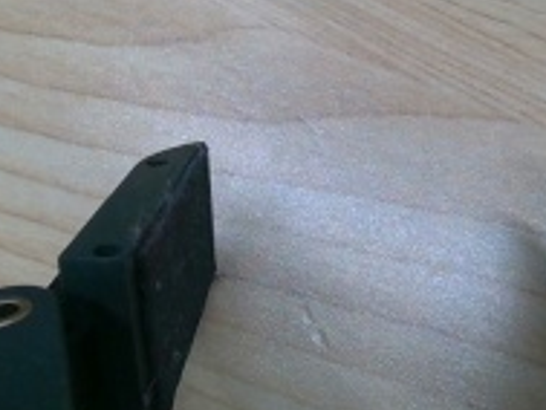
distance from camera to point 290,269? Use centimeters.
10.9 cm.

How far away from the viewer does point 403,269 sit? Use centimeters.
10.7 cm.

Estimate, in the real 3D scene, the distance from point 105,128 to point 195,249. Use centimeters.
4.9 cm.

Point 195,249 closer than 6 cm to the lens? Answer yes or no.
No.

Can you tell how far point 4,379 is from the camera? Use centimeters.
5.7 cm.

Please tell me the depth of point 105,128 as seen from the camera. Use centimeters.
12.5 cm.

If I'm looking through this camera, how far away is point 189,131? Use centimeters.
12.4 cm.

